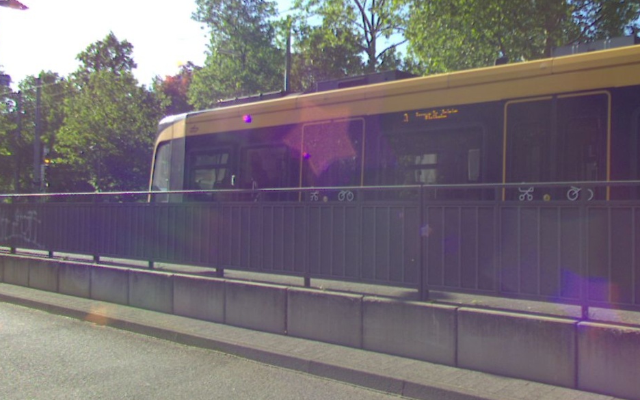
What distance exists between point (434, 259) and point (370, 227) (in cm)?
71

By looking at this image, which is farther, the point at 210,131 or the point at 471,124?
the point at 210,131

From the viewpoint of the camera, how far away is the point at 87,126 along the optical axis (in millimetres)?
51159

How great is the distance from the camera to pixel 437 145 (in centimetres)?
1111

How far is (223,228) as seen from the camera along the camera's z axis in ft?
25.0

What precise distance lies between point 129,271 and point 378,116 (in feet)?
14.9

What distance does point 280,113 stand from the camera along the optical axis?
12633 millimetres

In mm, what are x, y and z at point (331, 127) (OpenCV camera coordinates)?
(217, -1197, 11572)

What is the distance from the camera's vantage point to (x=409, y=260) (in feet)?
18.8

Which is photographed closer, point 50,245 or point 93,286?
point 93,286

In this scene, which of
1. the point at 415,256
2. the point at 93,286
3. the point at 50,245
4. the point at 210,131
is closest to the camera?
the point at 415,256

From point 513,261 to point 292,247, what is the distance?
2448mm

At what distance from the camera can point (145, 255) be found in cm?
869

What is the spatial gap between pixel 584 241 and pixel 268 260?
11.0 ft

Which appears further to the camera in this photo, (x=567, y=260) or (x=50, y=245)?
(x=50, y=245)

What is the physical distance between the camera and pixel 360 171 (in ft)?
36.7

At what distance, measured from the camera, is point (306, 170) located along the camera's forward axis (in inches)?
508

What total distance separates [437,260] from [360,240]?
0.87 meters

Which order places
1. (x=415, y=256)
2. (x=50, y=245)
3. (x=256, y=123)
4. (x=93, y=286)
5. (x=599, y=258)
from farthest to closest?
(x=256, y=123) → (x=50, y=245) → (x=93, y=286) → (x=415, y=256) → (x=599, y=258)

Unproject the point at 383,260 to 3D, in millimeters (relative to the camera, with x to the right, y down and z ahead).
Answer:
(562, 517, 6009)

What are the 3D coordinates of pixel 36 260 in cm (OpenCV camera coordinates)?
(-427, 88, 1065)

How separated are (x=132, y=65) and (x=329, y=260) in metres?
69.6

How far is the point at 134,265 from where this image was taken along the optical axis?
884cm
